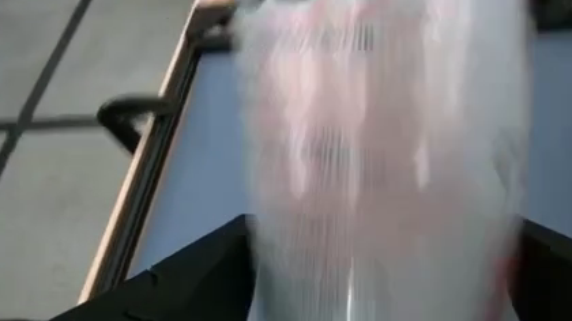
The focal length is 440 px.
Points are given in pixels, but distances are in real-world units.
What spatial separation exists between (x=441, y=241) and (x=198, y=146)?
503mm

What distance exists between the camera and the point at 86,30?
2227 millimetres

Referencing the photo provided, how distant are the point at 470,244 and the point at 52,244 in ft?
5.55

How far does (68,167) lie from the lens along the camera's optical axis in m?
1.73

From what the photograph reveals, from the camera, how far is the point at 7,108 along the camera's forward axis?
204.3 cm

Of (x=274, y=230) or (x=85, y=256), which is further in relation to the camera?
(x=85, y=256)

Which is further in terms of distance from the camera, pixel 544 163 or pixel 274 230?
pixel 544 163

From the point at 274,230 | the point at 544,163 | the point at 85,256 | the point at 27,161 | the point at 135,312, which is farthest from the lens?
the point at 27,161

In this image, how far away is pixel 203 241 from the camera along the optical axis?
0.300 ft

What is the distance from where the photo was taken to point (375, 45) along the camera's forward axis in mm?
70

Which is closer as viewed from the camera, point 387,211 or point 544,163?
point 387,211

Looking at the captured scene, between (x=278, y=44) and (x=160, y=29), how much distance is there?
2.15 meters

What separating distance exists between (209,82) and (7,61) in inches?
81.41

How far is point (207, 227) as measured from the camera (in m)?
0.49

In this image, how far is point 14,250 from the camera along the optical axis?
157.4 centimetres

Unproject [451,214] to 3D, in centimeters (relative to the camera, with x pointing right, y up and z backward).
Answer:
(2.9, -0.9, -7.4)

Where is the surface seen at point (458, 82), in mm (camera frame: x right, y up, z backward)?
(29, 13, -71)

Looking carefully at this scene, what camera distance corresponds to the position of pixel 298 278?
8.2 cm

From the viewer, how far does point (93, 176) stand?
1664 millimetres

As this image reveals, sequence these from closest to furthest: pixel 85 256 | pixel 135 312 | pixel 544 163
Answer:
pixel 135 312
pixel 544 163
pixel 85 256

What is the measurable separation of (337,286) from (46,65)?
238.7cm

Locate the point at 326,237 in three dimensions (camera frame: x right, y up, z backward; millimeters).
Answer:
(7, -14, -78)
